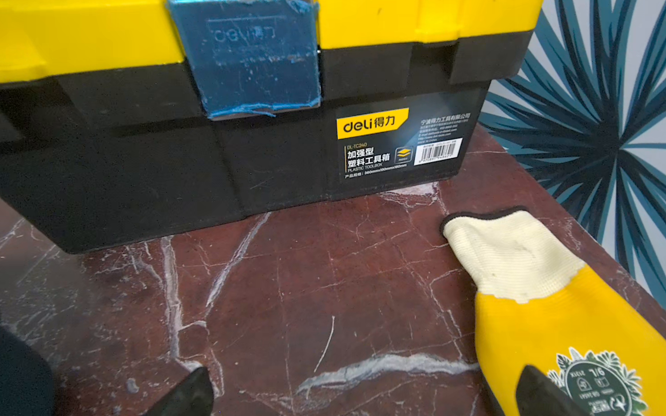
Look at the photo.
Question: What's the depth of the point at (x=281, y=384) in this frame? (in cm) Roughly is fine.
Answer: 18cm

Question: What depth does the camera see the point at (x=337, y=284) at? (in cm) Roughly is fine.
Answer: 22cm

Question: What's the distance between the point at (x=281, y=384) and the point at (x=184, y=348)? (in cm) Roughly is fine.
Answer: 7cm

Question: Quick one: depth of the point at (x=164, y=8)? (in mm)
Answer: 144mm

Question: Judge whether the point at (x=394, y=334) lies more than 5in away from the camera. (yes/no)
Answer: yes

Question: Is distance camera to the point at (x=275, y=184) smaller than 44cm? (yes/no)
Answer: yes

